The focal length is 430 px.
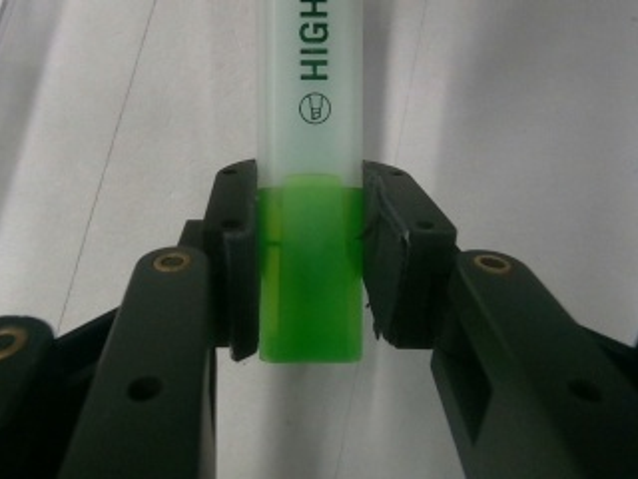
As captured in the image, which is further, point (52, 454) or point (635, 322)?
point (635, 322)

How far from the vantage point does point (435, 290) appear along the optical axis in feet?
0.28

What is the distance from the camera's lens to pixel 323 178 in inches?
3.49

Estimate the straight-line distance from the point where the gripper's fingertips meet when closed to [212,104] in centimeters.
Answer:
6.0

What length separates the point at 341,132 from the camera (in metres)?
0.09

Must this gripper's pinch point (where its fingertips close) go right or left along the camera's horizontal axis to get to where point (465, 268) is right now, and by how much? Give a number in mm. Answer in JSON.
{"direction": "right", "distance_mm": 31}

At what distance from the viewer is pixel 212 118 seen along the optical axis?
14.0 cm

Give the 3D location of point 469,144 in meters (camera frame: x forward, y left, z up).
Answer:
(0.137, -0.046, 0.029)

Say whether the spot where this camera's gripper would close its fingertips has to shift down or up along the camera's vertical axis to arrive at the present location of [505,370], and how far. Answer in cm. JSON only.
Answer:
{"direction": "down", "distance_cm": 2.3}

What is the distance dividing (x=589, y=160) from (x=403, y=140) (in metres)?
0.05

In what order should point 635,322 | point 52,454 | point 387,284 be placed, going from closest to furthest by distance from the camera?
point 52,454, point 387,284, point 635,322

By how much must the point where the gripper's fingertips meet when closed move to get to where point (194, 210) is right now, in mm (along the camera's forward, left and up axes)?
(27, 34, 5)

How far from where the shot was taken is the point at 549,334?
6.5 cm

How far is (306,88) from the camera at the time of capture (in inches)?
3.46

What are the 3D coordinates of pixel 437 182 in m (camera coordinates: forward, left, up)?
(0.135, -0.035, 0.017)

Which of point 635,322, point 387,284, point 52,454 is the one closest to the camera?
point 52,454

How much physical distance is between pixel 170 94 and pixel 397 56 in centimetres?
7.6

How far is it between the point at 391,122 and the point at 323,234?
65 mm

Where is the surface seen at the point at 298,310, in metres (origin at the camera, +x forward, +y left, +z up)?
(0.088, 0.004, -0.014)

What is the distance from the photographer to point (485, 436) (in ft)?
0.22

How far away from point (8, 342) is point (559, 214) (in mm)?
138

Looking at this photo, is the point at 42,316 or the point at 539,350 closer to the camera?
the point at 539,350

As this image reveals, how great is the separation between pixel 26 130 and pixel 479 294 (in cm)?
15.2

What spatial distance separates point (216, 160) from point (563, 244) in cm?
10.7

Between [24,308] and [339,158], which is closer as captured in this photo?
[339,158]

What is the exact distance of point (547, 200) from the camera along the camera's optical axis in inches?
5.24

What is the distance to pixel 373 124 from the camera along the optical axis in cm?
13.8
